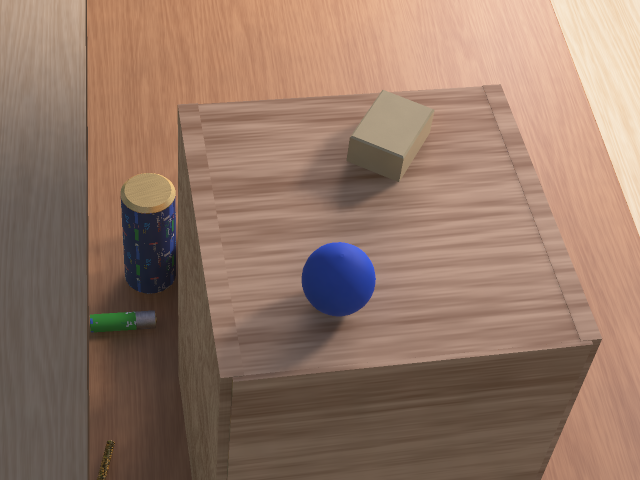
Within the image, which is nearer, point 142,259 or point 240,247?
point 240,247

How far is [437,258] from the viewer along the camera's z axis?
87.5cm

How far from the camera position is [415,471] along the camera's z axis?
3.048 ft

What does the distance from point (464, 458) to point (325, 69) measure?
725 millimetres

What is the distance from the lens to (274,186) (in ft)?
2.975

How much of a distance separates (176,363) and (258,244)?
0.399 meters

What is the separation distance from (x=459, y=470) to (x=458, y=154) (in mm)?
239

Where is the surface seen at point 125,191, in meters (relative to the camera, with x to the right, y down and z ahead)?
(-0.188, -0.047, 1.201)

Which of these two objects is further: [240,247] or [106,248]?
[106,248]

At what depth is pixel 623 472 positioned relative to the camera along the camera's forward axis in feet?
3.935

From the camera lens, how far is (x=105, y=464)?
114.5 centimetres

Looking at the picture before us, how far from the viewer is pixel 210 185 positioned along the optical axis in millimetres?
902

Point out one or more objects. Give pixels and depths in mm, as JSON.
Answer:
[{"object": "battery", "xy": [122, 321], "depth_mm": 1245}, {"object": "bolt", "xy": [106, 460], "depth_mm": 1148}]

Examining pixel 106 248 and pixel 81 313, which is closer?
pixel 106 248

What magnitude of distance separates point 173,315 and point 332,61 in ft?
1.443

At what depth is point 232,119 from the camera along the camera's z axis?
94.8 centimetres

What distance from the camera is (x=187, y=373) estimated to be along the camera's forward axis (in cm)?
109.7

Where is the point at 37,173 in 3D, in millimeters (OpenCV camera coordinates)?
(-501, -118, 2208)
